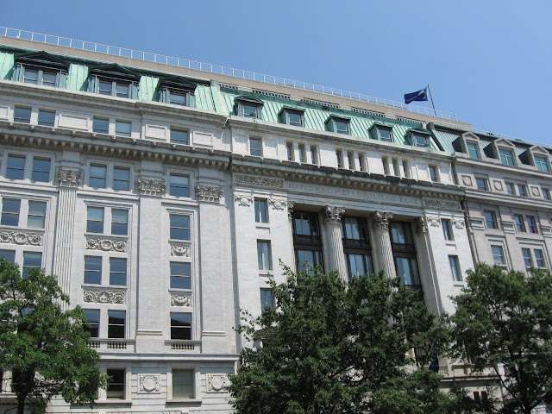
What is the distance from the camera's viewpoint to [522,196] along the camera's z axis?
195 feet

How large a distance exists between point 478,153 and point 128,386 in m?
41.5

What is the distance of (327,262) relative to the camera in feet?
158

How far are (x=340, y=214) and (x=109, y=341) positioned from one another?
21.8 metres

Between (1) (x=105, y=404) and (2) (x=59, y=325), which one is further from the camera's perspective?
(1) (x=105, y=404)

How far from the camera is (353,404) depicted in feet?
115

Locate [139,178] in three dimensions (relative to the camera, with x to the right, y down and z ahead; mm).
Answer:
(-10209, -2093, 43594)

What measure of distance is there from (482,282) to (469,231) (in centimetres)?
1651

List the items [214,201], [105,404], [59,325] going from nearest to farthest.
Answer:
1. [59,325]
2. [105,404]
3. [214,201]

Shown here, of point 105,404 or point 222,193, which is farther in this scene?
point 222,193

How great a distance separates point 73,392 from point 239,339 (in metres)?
14.3

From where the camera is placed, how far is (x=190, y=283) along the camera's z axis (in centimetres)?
4172

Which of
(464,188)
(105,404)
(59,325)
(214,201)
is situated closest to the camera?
(59,325)

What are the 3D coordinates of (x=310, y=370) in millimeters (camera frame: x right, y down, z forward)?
(1824, 8535, 30484)

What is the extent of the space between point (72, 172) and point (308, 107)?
24.1 meters

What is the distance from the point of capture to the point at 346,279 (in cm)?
4778

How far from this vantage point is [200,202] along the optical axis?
44.7 meters

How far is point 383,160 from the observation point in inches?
2131

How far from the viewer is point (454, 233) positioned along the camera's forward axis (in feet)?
177

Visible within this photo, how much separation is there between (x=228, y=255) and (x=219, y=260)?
120cm

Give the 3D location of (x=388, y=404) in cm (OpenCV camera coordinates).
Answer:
(592, 1042, 3072)

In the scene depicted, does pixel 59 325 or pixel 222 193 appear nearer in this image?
pixel 59 325

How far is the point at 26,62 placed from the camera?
44062mm
